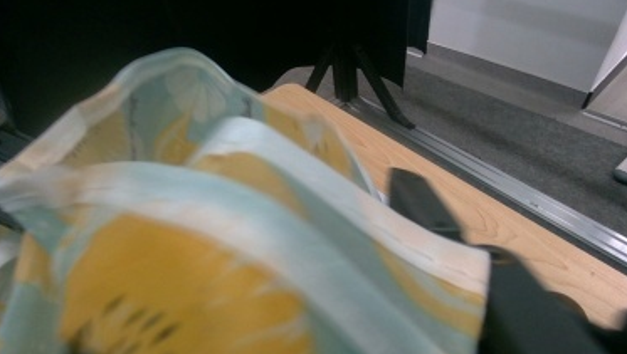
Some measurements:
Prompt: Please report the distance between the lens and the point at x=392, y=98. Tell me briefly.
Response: Along the camera's viewing axis, the point at x=392, y=98 is 1.483m out.

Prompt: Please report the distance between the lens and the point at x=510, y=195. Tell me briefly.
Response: Along the camera's viewing axis, the point at x=510, y=195 is 1.152m out.

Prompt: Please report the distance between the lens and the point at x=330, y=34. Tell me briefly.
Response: Along the camera's viewing axis, the point at x=330, y=34 is 1.463m out.

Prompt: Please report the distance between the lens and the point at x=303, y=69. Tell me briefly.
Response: Along the camera's viewing axis, the point at x=303, y=69 is 1.550m out.

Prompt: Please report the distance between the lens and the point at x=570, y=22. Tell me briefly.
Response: Along the camera's viewing axis, the point at x=570, y=22 is 1.289m out.

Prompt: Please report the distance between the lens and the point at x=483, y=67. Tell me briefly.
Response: Along the camera's viewing axis, the point at x=483, y=67 is 1.634m out.

